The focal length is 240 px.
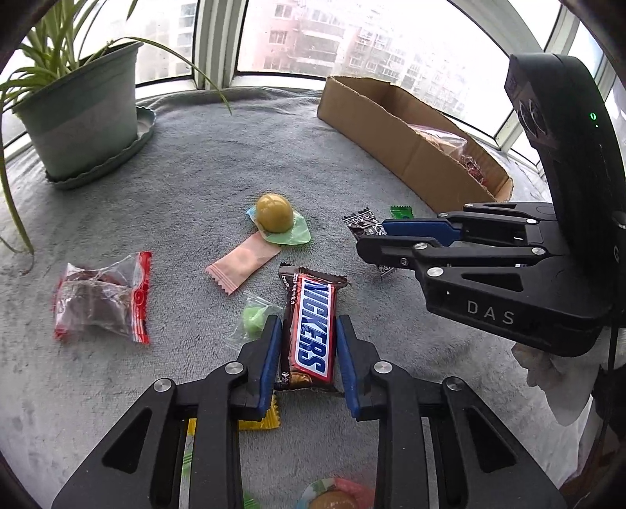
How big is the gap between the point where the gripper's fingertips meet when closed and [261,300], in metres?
0.03

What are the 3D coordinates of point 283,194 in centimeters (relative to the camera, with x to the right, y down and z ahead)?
(-2.0, -5.4, 19.0)

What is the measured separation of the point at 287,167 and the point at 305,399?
19.0 centimetres

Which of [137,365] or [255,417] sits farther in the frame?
[137,365]

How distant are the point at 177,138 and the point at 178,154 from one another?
3.3 centimetres

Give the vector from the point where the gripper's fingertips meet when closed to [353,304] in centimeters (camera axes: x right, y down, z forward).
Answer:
(2.9, -0.7, 2.3)

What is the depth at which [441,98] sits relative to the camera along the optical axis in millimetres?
425

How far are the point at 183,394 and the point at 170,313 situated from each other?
7.0cm

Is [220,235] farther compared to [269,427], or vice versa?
[220,235]

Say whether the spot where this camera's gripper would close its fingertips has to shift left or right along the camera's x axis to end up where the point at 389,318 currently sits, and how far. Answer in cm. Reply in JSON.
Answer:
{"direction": "right", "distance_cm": 5.5}

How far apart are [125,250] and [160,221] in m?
0.04

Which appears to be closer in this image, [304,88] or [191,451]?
[191,451]

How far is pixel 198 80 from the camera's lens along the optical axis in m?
0.25

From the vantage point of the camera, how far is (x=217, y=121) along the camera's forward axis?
23.6 cm

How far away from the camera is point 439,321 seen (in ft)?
0.52

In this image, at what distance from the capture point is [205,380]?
67 millimetres

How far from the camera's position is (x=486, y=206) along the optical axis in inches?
4.97

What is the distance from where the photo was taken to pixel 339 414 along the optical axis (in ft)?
0.38

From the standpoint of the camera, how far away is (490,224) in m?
0.11

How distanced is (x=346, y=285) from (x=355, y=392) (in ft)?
0.28

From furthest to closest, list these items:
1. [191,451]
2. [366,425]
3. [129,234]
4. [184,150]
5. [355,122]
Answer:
1. [355,122]
2. [184,150]
3. [129,234]
4. [366,425]
5. [191,451]

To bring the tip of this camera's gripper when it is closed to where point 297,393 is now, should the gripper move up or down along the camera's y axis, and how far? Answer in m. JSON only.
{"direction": "down", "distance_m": 0.037}

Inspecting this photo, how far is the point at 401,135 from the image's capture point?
0.692 feet

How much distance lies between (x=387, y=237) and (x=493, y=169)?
295mm

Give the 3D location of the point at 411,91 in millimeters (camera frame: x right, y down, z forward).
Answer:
(228, -375, 402)

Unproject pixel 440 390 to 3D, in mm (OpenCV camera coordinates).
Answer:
(45, 45, 65)

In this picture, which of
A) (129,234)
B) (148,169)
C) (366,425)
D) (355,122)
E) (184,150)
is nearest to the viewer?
(366,425)
